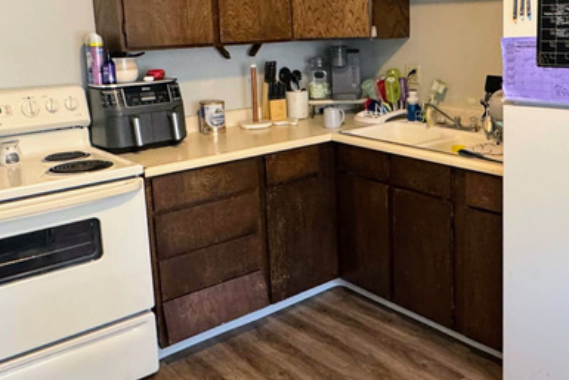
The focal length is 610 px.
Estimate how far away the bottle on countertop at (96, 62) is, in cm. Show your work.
Edge pixels: (91, 32), (98, 86)
True span ≈ 24.6 cm
Span in the image = √((98 − 91)² + (86 − 32)²) = 54 px
Distance = focal length × true span ÷ span in the image = 610 × 24.6 ÷ 54 = 277.9 cm
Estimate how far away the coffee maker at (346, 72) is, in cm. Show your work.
Edge pixels: (342, 44), (345, 101)
True span ≈ 33.1 cm
Span in the image = √((345 − 342)² + (101 − 44)²) = 57 px
Distance = focal length × true span ÷ span in the image = 610 × 33.1 ÷ 57 = 354.2 cm
